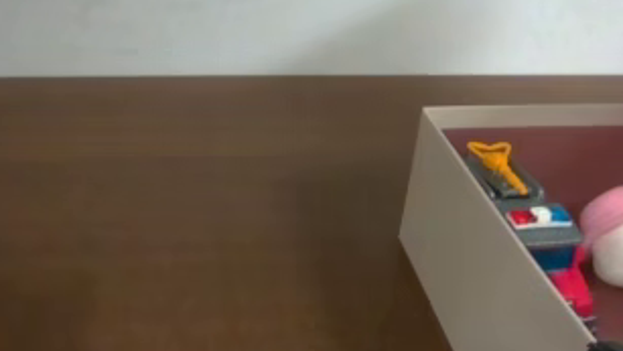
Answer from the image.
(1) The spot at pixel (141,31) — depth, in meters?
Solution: About 0.58 meters.
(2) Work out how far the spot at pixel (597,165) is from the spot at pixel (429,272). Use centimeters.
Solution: About 14 centimeters.
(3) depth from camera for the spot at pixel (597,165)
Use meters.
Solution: About 0.42 meters.
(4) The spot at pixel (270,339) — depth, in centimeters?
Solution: About 34 centimeters.
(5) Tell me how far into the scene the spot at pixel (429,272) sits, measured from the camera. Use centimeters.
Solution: About 38 centimeters.
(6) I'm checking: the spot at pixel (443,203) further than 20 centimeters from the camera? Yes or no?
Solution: Yes.
